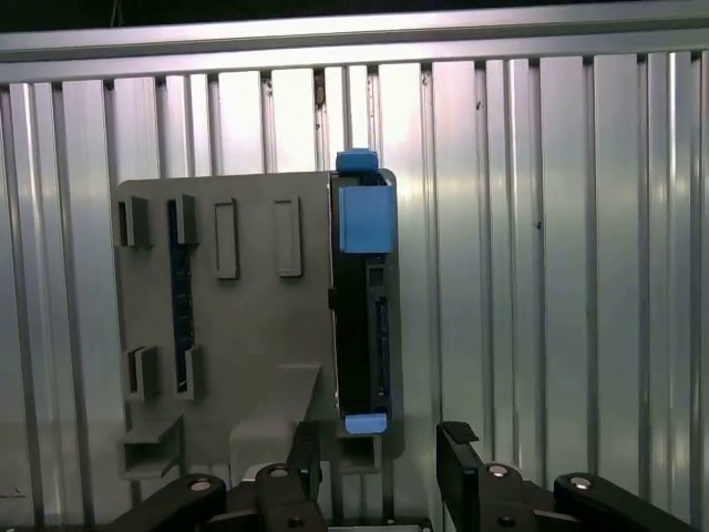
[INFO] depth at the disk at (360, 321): 17.8 cm
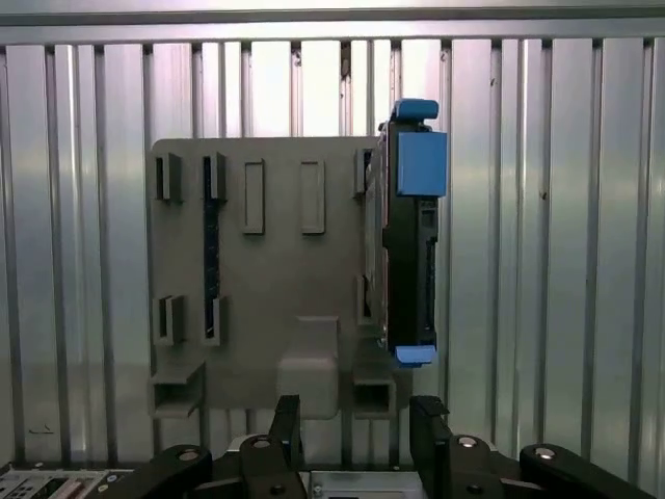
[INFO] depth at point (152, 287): 34.0 cm
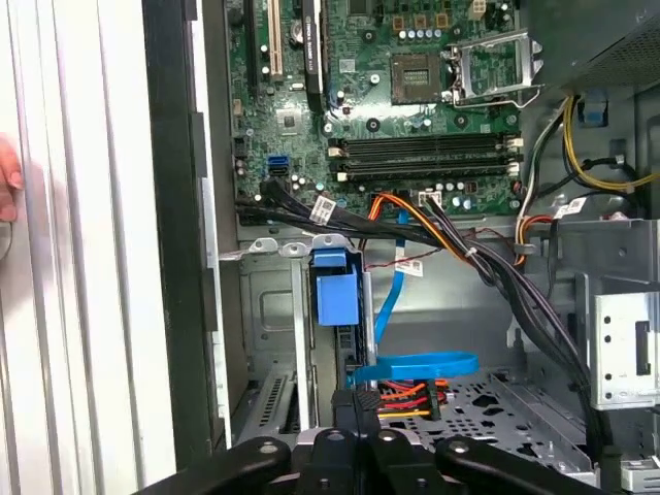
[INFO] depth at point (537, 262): 31.4 cm
